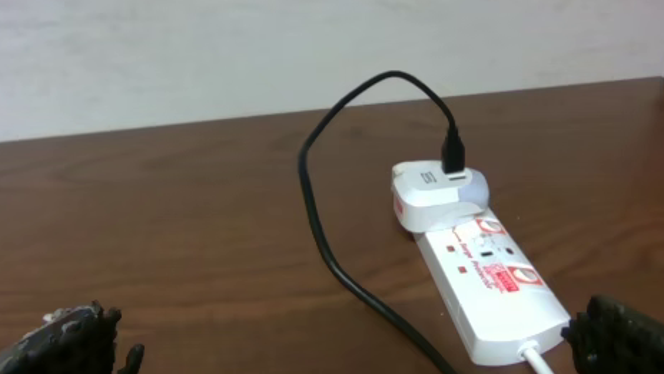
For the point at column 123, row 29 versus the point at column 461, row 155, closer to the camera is the point at column 461, row 155.
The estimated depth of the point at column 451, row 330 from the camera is 303 mm.
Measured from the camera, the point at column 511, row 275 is 307 mm away.
